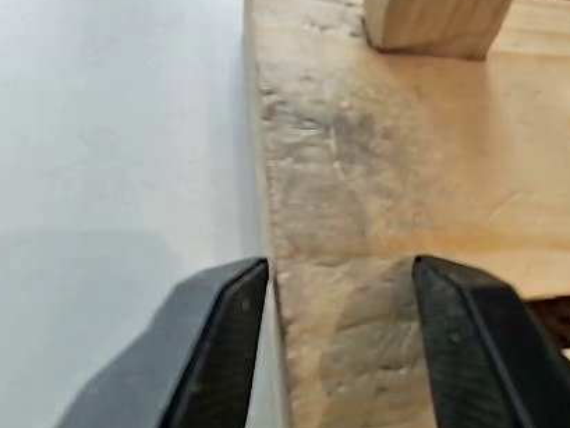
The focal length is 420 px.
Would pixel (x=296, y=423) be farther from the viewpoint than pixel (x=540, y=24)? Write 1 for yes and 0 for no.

0

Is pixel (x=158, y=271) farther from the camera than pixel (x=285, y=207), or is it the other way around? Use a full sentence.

From the camera's viewpoint, the farther of pixel (x=158, y=271) and pixel (x=285, y=207) is pixel (x=158, y=271).

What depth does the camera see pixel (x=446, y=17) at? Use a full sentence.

The distance between the lens and pixel (x=446, y=17) is 12.5 centimetres.

